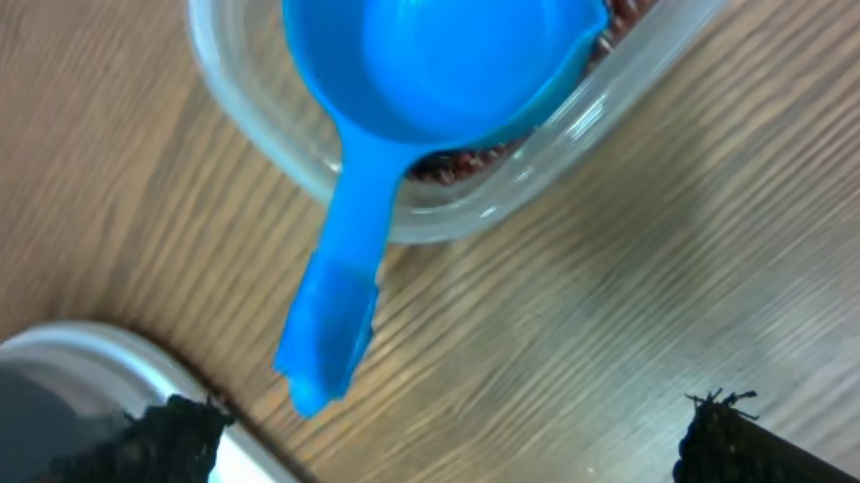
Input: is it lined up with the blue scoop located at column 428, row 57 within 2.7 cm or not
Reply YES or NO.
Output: NO
